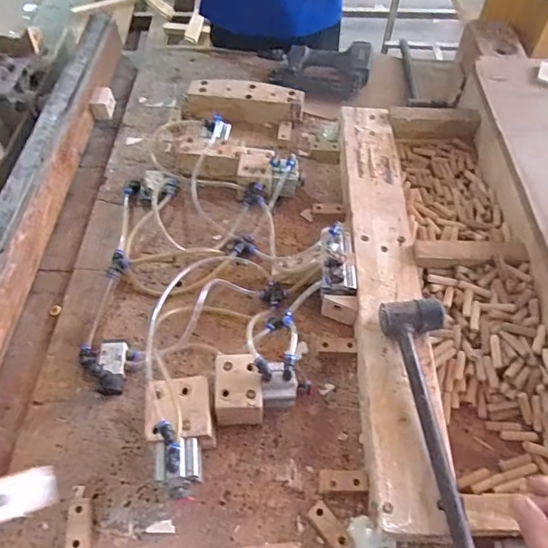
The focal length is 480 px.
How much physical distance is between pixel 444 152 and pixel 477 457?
24.51 inches

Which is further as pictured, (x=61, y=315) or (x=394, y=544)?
(x=61, y=315)

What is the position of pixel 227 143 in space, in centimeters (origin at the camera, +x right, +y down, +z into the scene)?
(-8.8, -25.0, 91.5)

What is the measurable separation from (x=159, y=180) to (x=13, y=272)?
1.008 ft

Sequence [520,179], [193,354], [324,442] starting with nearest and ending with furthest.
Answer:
1. [324,442]
2. [193,354]
3. [520,179]

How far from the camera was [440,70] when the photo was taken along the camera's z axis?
118.5 centimetres

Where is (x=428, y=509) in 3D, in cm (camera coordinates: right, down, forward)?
(18.1, 27.7, 56.0)

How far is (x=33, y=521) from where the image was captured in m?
0.60

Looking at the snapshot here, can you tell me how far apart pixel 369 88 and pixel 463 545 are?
3.232ft

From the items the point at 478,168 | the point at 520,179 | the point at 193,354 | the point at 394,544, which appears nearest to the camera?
the point at 394,544

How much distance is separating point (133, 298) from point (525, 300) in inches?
24.43

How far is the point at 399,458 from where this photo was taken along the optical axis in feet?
1.95

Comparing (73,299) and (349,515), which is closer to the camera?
(349,515)

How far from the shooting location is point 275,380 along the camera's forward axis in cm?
64.3

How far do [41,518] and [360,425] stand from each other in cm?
43.3

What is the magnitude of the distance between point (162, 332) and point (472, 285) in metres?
0.50

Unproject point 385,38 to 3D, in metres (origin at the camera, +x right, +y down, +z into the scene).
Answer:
(0.582, -1.226, 2.488)

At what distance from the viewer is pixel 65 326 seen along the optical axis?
2.496ft

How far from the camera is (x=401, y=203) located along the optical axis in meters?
0.85

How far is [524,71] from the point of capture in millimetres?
1002

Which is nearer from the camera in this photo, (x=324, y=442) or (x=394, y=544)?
(x=394, y=544)

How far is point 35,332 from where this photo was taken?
2.585 feet

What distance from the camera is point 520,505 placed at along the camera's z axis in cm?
46.5
